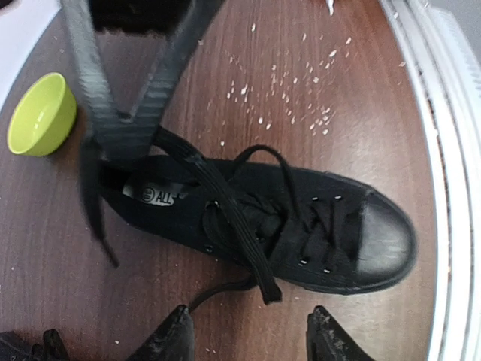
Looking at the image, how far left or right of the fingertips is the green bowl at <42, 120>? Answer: Left: 288 millimetres
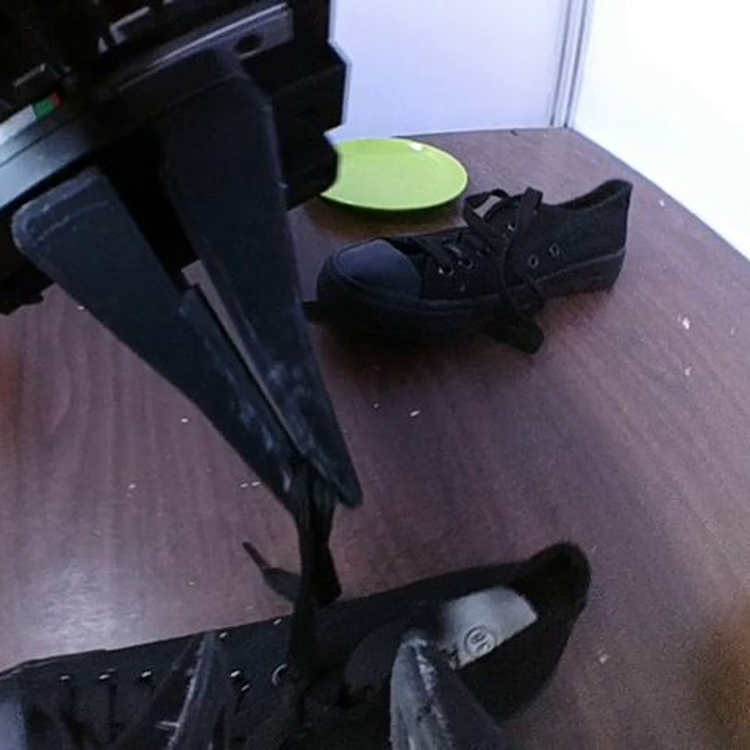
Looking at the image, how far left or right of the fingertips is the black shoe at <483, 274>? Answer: Right: 106 millimetres
